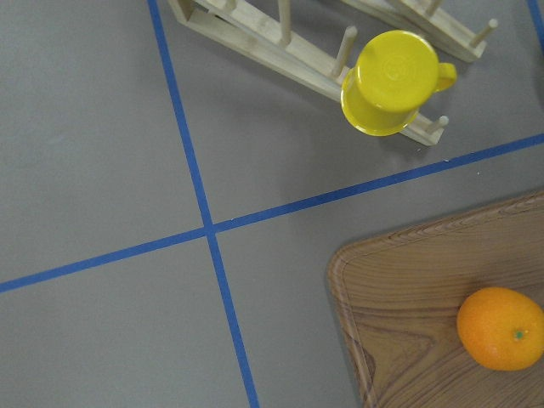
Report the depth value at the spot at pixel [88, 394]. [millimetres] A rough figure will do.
I'd say 419 millimeters.

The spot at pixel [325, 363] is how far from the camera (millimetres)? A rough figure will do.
Looks like 417 millimeters.

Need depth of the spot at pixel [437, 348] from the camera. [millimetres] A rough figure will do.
The camera is 408 millimeters from the spot at pixel [437, 348].

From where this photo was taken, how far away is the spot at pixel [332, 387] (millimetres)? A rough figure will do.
The camera is 413 millimeters from the spot at pixel [332, 387].

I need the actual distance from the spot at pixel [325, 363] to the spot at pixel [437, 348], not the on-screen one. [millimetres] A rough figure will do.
Straight line: 117 millimeters.

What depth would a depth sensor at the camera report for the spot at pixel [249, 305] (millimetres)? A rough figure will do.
I'd say 431 millimeters.

